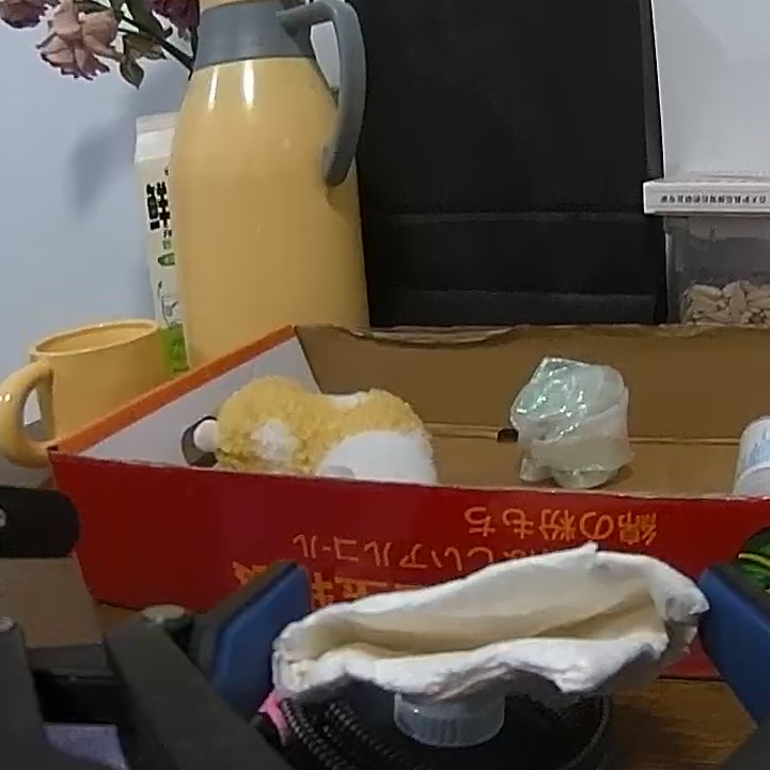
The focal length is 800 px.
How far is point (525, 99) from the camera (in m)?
0.577
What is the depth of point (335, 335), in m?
0.487
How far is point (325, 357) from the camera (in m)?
0.494
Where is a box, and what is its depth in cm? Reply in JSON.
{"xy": [744, 250], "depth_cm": 54.2}
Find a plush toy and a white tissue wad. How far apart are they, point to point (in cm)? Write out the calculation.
Plush toy: pixel (276, 424), depth ≈ 35.0 cm
White tissue wad: pixel (578, 622), depth ≈ 13.0 cm
Offset across the image ≈ 11.8 cm
Depth offset = 35.0 - 13.0 = 22.0 cm
Total distance = √(offset across the image² + depth offset²) = √(11.8² + 22.0²) = 25.0 cm
